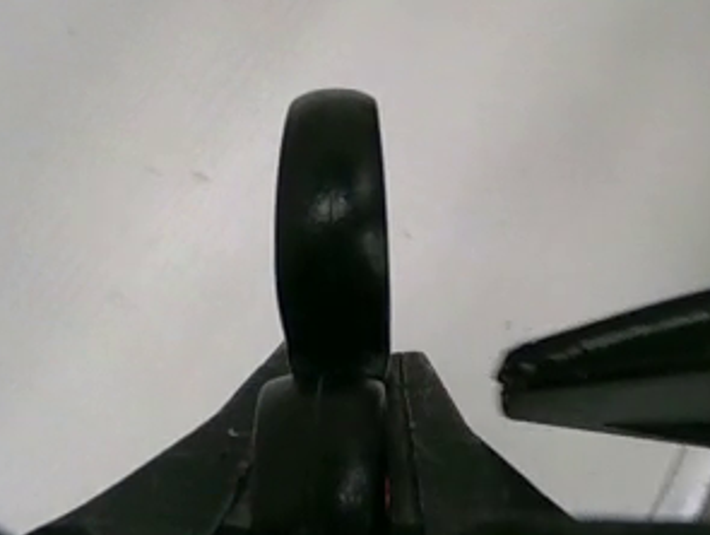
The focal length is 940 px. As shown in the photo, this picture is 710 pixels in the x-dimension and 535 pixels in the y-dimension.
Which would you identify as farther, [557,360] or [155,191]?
[155,191]

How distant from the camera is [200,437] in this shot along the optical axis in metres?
0.10

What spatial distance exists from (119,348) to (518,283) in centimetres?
15.6

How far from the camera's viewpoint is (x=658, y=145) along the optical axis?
1.349ft

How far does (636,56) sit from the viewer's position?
0.42 meters

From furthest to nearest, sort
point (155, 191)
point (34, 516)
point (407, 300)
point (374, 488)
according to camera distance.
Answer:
point (407, 300)
point (155, 191)
point (34, 516)
point (374, 488)

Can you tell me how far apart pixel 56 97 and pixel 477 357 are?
0.591 ft

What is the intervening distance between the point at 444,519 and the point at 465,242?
29.2 cm

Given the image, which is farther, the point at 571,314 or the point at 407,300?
the point at 571,314

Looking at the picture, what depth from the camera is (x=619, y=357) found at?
102 mm

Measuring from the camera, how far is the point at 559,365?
0.11 meters

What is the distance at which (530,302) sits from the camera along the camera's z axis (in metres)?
0.37

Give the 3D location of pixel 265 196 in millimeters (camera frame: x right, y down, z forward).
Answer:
(-32, -26, 345)

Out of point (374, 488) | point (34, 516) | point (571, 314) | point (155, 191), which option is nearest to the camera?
point (374, 488)

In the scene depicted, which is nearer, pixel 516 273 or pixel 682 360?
pixel 682 360

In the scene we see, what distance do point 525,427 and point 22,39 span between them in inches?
9.12

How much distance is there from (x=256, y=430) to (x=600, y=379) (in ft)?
0.13

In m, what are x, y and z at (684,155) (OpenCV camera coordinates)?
(0.148, -0.050, 0.416)

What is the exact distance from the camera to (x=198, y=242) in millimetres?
334

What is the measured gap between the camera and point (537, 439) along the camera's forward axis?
36.4 centimetres

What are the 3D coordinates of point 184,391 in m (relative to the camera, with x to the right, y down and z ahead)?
(-0.058, 0.042, 0.322)

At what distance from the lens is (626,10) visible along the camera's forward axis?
16.54 inches

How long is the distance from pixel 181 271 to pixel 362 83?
0.340ft
